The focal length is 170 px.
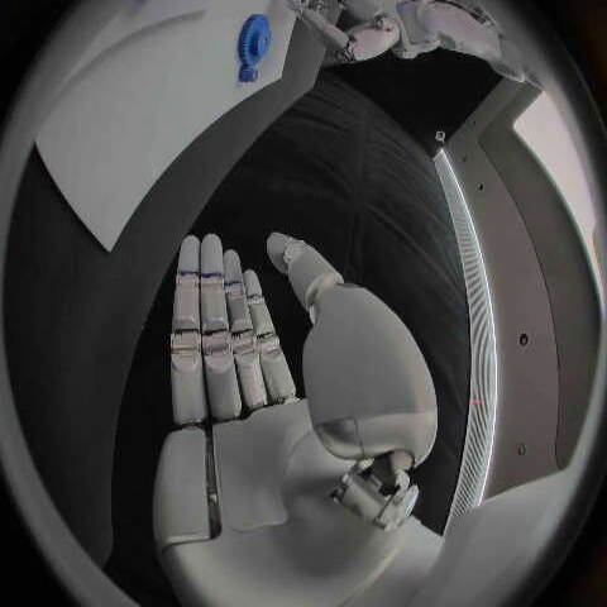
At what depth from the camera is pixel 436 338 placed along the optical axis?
84.9 centimetres

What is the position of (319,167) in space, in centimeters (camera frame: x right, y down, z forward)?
(12.9, -66.1, 91.1)

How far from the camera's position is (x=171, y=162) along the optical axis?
0.123 meters

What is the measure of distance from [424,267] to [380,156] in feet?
2.841

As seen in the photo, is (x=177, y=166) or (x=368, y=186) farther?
(x=368, y=186)

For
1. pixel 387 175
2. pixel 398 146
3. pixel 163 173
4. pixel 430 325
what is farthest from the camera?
pixel 398 146

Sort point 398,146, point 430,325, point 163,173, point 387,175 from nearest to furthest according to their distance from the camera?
point 163,173 → point 430,325 → point 387,175 → point 398,146

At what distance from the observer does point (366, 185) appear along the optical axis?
3.245ft

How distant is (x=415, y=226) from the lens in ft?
3.425

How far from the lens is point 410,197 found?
1132mm

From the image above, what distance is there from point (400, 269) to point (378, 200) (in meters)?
0.412

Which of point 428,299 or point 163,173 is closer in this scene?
point 163,173

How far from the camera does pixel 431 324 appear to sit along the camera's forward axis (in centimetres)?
86.1

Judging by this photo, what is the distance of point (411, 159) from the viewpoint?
1381 millimetres

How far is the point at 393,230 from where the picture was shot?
0.950m

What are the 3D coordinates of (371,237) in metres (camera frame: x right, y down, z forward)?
(0.408, -0.293, 0.873)

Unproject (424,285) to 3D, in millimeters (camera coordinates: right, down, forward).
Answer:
(814, -89, 919)

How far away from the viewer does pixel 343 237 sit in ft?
2.682

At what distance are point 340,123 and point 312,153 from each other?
615 mm

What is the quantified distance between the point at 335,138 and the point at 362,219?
0.658 m

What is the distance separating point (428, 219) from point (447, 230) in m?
0.349

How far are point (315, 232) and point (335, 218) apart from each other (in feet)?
0.518

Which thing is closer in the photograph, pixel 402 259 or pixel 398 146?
pixel 402 259
